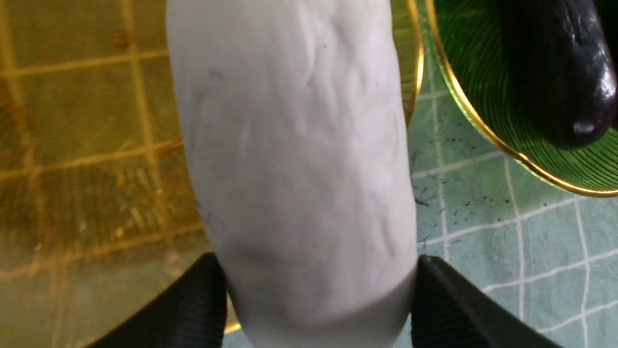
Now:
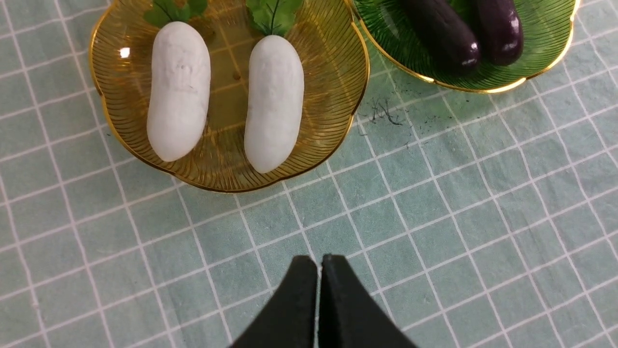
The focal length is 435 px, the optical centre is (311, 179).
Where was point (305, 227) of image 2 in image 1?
out of view
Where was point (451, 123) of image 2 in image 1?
[506, 214]
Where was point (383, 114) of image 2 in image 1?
hidden
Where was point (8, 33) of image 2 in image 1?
out of view
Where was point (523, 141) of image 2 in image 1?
[595, 256]
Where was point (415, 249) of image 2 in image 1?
out of view
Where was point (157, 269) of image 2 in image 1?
out of view
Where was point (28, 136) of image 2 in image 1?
out of view
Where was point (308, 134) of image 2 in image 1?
hidden
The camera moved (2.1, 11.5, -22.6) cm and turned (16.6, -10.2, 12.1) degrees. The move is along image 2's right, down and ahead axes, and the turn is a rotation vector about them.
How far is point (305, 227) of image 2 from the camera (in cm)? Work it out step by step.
Same point in image 1: out of view, so can't triangulate
Depth by eye ~ 41.0 cm
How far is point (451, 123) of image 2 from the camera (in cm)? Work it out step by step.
Same point in image 1: (506, 214)
Lens distortion: small
Corrected for the turn = (506, 214) rotated by (-16.6, 10.2, -12.1) degrees = (642, 299)
Disparity in x = 642 - 451 = 191 px
Pixels from centre = 642 - 311 = 331 px
Depth = (focal length * move right - pixels from centre * move ahead) / disparity = (435 * 2.1 - 331 * (-22.6)) / 191 = (913.5 - (-7480.6)) / 191 = 8394.1 / 191 = 43.9 cm
